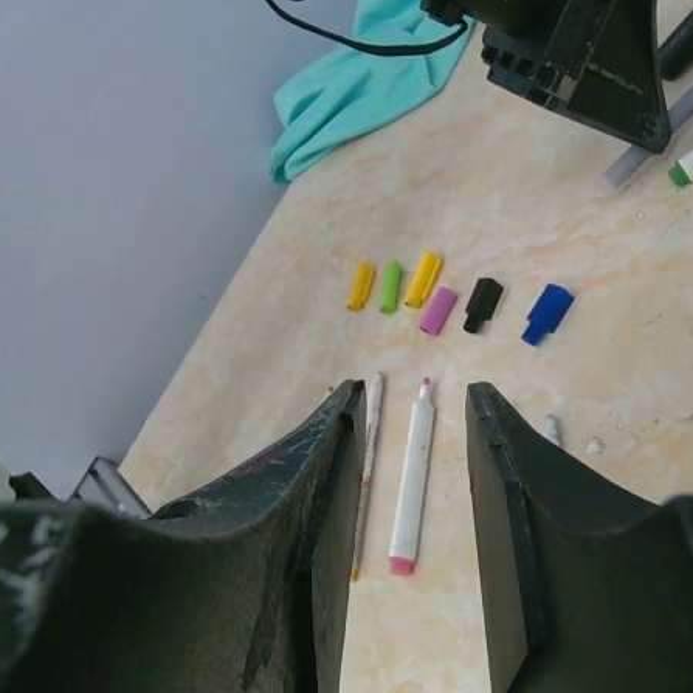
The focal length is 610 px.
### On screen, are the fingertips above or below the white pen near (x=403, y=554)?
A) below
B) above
B

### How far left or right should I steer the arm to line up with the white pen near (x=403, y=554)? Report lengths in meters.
Left 0.010 m

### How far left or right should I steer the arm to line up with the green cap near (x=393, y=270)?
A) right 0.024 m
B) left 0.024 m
B

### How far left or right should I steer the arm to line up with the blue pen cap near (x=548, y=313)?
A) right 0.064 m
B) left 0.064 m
A

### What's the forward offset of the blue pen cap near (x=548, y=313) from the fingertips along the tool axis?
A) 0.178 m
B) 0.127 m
B

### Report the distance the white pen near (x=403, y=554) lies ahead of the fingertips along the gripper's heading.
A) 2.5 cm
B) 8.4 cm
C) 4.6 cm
A

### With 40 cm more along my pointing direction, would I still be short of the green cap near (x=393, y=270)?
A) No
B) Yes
A

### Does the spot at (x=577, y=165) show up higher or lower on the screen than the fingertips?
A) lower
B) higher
B

